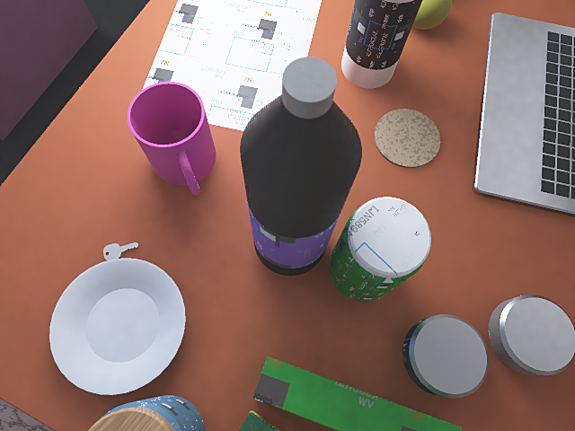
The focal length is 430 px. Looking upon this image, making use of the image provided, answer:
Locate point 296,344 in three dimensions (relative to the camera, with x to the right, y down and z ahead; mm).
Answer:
(10, 146, 488)

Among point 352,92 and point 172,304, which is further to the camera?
point 352,92

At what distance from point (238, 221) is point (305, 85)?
318mm

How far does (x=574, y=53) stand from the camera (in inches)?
24.54

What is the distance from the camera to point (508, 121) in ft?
1.910

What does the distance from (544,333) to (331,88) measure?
1.294ft

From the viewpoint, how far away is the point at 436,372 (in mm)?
449

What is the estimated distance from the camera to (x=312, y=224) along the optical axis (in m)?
0.340

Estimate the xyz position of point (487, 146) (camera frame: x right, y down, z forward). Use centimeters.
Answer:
(26.3, -9.0, 56.8)

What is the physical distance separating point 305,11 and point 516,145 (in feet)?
1.175

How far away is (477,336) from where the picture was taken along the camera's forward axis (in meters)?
0.463

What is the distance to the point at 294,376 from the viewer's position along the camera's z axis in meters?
0.437

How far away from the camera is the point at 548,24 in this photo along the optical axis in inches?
25.25

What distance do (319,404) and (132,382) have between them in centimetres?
19.6

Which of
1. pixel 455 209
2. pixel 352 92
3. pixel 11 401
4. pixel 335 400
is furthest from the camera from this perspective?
pixel 352 92

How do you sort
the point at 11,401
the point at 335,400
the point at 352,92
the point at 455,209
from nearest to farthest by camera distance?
the point at 335,400 → the point at 11,401 → the point at 455,209 → the point at 352,92

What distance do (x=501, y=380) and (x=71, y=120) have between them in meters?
0.619

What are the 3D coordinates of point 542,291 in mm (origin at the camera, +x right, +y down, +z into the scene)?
(304, 91, 517)

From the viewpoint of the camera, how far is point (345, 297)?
19.98 inches

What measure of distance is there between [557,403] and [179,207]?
19.17 inches

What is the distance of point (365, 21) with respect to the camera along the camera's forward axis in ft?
1.665

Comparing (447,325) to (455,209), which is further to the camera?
(455,209)

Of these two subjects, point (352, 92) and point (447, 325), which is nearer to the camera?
point (447, 325)
